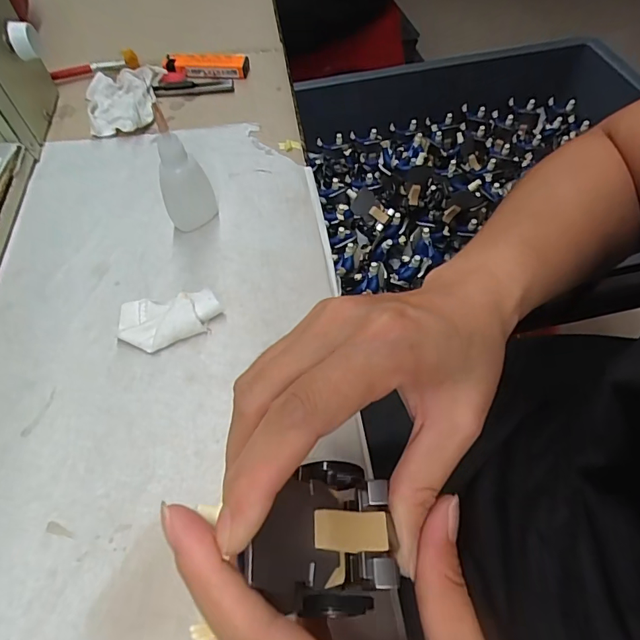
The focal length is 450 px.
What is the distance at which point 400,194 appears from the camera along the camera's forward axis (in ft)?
1.847

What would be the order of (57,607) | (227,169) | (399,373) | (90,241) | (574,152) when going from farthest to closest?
(227,169) > (90,241) > (574,152) > (57,607) > (399,373)

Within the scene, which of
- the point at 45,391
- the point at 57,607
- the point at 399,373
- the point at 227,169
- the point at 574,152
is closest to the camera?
the point at 399,373

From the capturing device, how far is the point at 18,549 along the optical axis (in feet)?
0.694

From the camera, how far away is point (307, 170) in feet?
1.159

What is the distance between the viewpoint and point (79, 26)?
1.935ft

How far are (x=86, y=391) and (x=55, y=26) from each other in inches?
22.41

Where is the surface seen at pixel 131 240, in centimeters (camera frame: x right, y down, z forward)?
(-13.4, -5.6, 31.9)

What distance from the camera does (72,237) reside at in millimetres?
319

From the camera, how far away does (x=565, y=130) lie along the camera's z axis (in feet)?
2.219

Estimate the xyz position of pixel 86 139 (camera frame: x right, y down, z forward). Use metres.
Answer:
(-0.198, -0.154, 0.383)

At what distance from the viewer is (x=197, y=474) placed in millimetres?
229

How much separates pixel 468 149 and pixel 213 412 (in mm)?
583

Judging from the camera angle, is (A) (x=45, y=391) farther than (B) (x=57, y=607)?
Yes

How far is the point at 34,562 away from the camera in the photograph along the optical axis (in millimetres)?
209

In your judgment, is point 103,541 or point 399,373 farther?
point 103,541

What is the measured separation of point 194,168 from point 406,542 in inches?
9.80

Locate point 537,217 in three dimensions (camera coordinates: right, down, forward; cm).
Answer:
(11.3, -5.3, 23.2)

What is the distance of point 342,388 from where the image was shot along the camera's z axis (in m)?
0.127

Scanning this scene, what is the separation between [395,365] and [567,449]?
17.9 cm

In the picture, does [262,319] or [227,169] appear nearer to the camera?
[262,319]

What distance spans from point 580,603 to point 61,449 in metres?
0.285

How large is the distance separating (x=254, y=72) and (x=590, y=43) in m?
0.556
